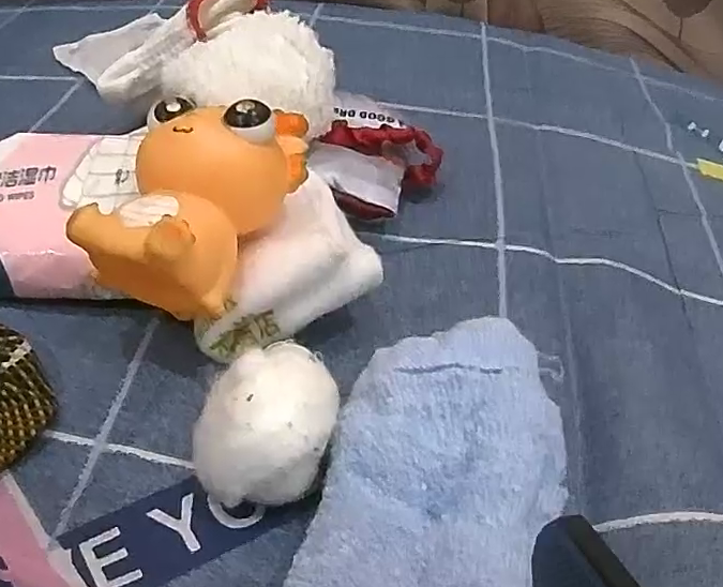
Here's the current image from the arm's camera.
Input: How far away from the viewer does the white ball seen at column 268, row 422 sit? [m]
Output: 0.16m.
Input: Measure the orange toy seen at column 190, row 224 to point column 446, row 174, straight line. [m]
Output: 0.16m.
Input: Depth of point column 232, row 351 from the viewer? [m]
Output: 0.21m.
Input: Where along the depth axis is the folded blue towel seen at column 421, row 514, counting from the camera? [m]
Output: 0.16m.
